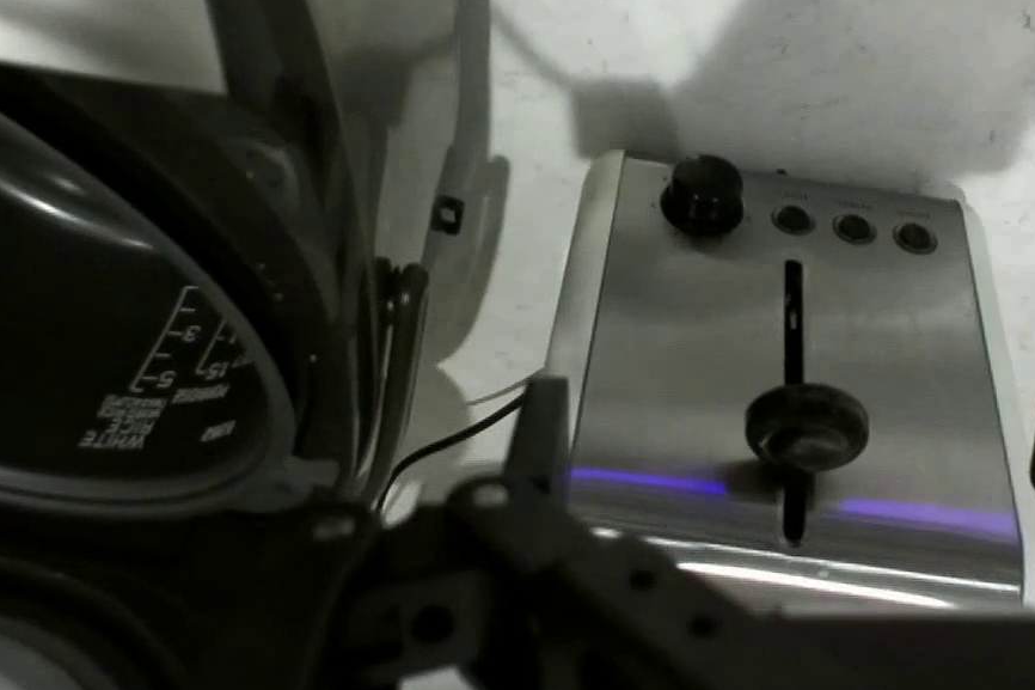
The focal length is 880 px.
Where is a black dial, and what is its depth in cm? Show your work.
Location: (700, 202)
Edge pixels: (702, 156), (702, 237)
Span in pixels = 237 - 156 = 81 px
True span ≈ 2.9 cm
Depth = focal length × true span / span in pixels = 880 × 2.9 / 81 = 31.5 cm
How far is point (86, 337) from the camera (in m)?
0.328
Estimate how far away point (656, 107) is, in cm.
34.6
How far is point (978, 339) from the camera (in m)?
0.292
